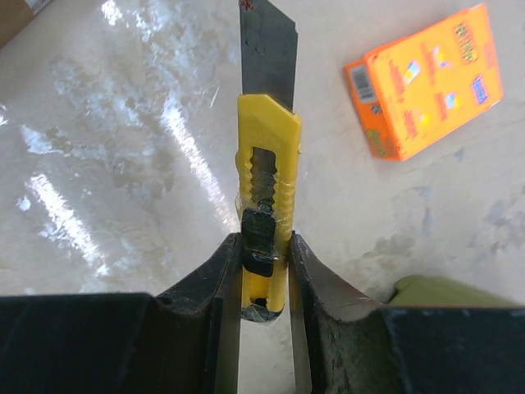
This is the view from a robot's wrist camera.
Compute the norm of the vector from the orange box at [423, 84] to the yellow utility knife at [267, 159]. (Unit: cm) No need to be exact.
My estimate is 26 cm.
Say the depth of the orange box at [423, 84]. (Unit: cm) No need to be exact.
About 31 cm.
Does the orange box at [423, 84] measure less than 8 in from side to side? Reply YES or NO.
YES
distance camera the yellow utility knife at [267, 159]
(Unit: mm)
About 113 mm from the camera.
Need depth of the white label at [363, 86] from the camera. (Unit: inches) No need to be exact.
The white label at [363, 86] sits about 12 in away.
